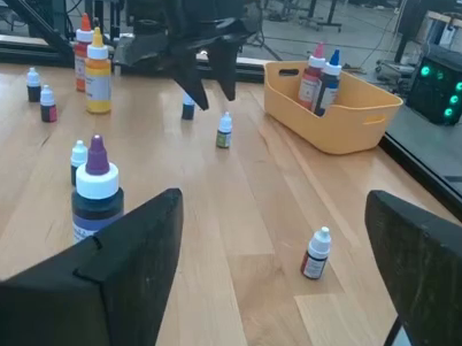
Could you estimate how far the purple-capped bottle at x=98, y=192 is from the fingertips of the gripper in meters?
0.165 m, roughly.
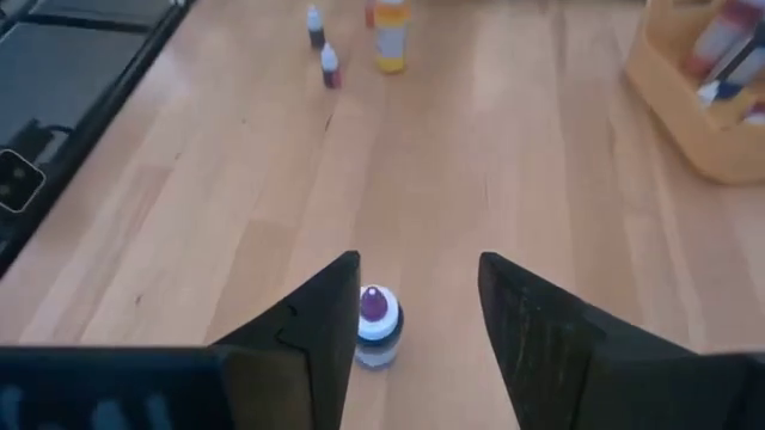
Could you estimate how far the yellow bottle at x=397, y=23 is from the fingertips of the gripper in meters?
0.342 m, roughly.
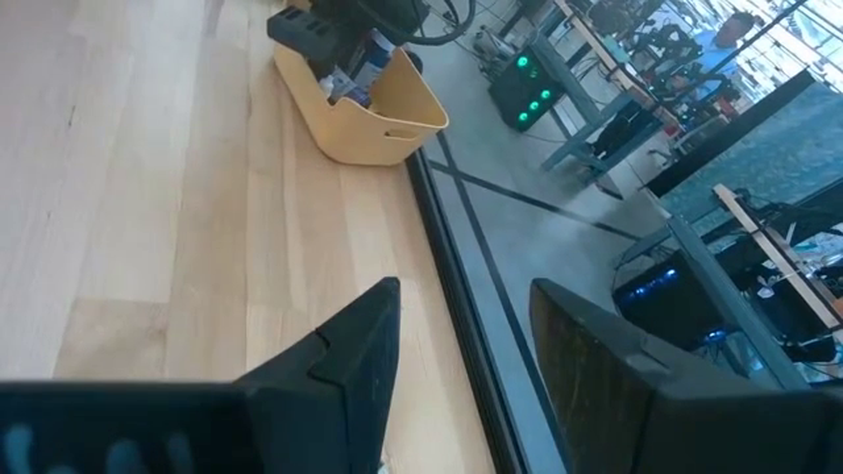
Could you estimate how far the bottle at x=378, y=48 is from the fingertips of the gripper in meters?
0.437 m, roughly.
